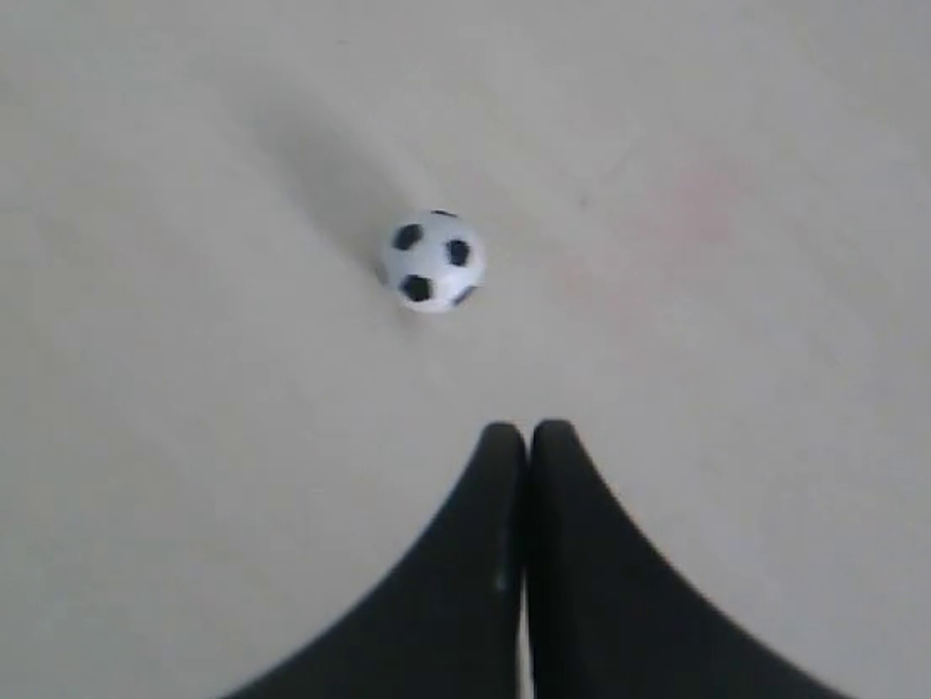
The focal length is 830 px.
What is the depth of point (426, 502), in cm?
27.1
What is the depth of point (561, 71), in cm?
35.1
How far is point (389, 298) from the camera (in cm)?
29.5
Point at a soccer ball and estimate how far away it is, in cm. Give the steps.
Pixel: (431, 256)
Endpoints: (398, 296), (468, 226)
Size in the image = sqrt((468 - 398)^2 + (296 - 226)^2) = 99 px
Actual size ≈ 3.3 cm
Distance from the camera = focal length * actual size / size in the image = 830 * 3.3 / 99 = 27.7 cm
